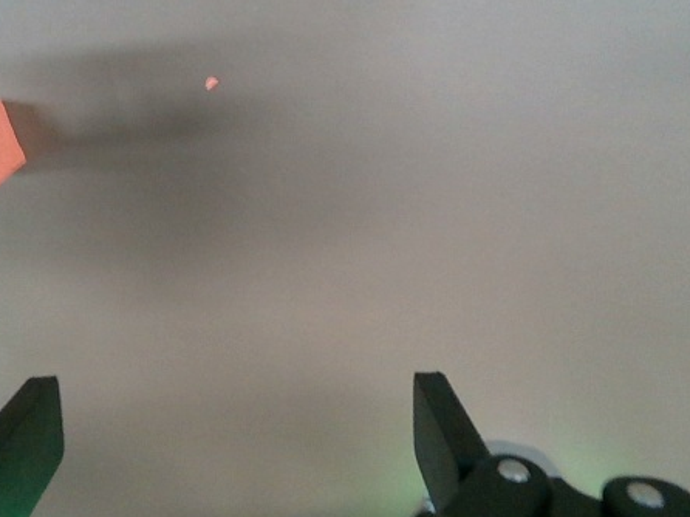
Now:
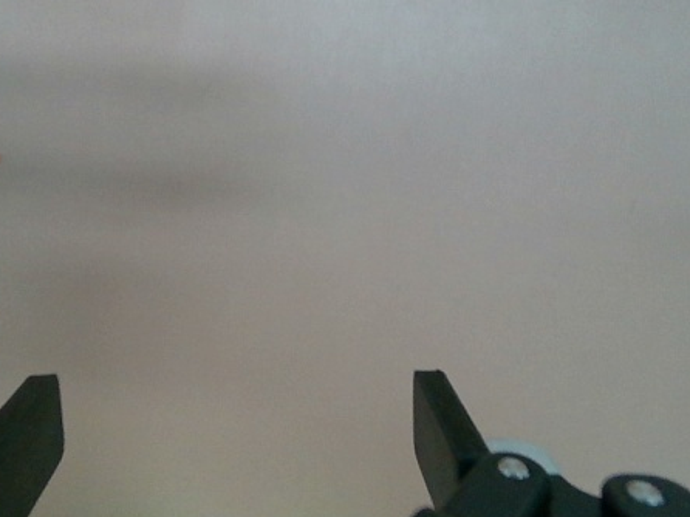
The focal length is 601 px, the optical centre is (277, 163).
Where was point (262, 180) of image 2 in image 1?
[539, 54]
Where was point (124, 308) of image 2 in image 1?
[380, 226]
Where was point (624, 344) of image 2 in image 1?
out of view
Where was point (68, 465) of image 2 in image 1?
[335, 386]
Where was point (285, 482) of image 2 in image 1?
[577, 387]
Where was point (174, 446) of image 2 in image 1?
[447, 361]
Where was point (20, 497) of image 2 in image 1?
on the gripper
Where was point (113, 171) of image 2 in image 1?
[351, 73]
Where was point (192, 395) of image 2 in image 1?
[465, 308]
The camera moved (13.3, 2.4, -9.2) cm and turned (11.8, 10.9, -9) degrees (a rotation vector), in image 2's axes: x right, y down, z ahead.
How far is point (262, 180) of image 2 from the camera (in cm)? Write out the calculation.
Match in image 1: (539, 54)
Lens distortion: small
Corrected for the turn = (539, 54) rotated by (-11.8, -10.9, 9) degrees = (414, 212)
Disparity in x = 414 − 262 = 152 px
Pixels from centre = 414 − 277 = 137 px
Depth = (focal length × move right − pixels from centre × move ahead) ÷ disparity = (601 × 13.3 − 137 × (-9.2)) ÷ 152 = (7993.3 − (-1260.4)) ÷ 152 = 9253.7 ÷ 152 = 60.9 cm
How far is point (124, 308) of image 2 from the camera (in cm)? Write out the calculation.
Match in image 1: (380, 226)
Lens distortion: small
Corrected for the turn = (380, 226) rotated by (-11.8, -10.9, 9) degrees = (245, 361)
Disparity in x = 245 − 124 = 121 px
Pixels from centre = 245 − 277 = -32 px
Depth = (focal length × move right − pixels from centre × move ahead) ÷ disparity = (601 × 13.3 − (-32) × (-9.2)) ÷ 121 = (7993.3 − 294.4) ÷ 121 = 7698.9 ÷ 121 = 63.6 cm
